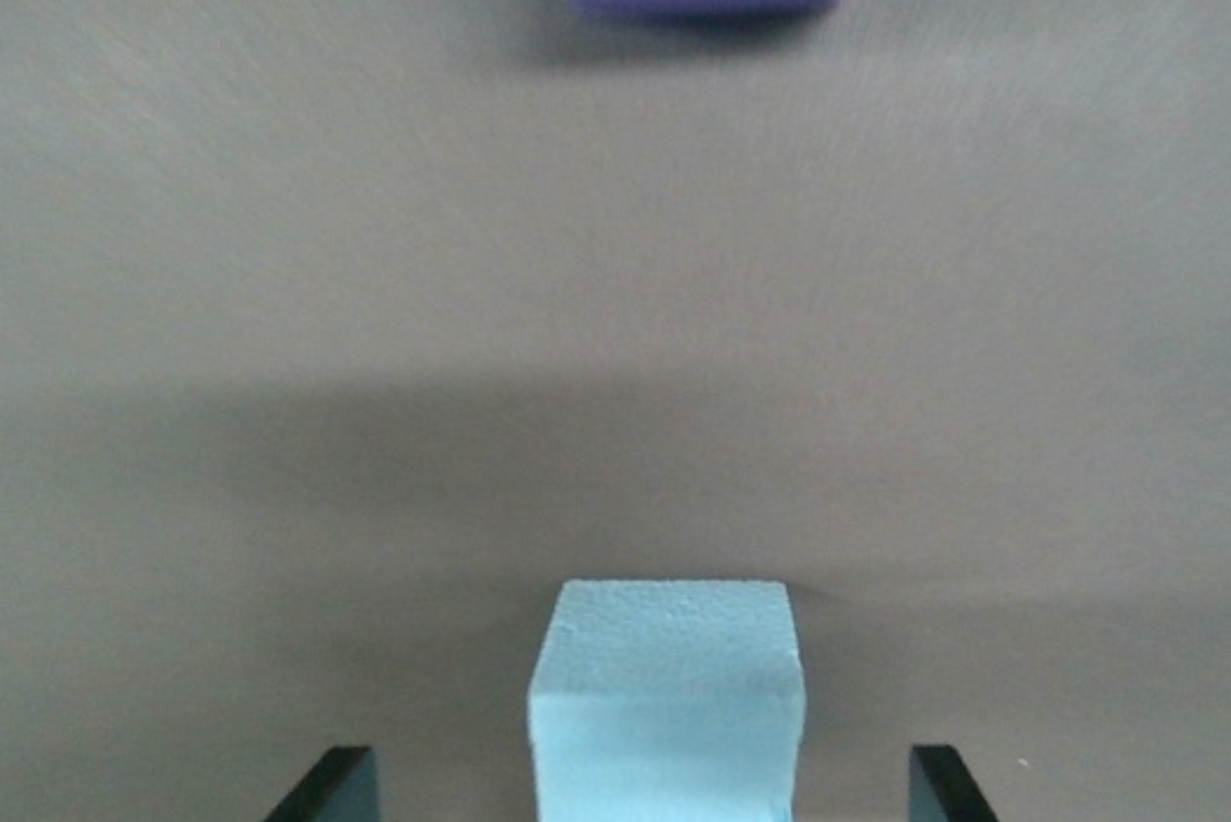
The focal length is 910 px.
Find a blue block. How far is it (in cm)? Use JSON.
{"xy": [668, 755], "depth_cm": 18.1}
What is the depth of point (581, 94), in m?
0.21
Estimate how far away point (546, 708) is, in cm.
17.9
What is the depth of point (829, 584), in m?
0.24
